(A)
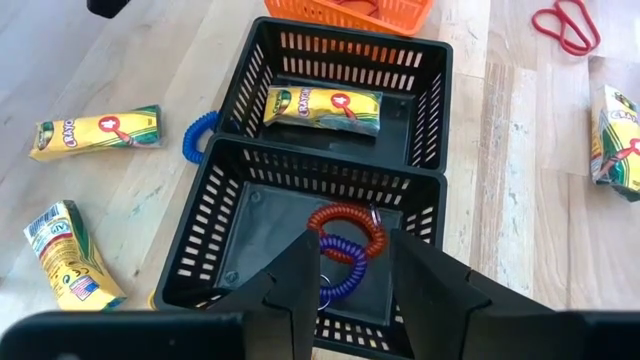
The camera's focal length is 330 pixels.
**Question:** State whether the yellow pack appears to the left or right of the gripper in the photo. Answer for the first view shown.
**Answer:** left

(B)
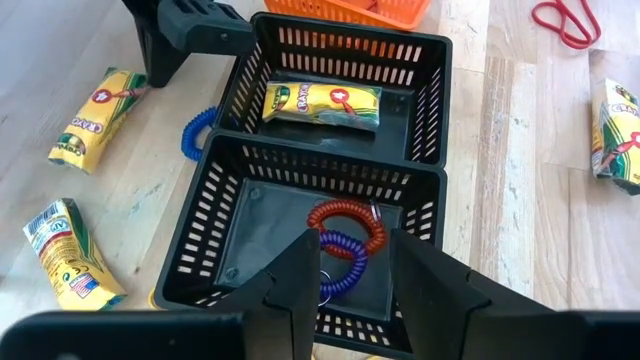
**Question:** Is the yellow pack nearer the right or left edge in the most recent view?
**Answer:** left

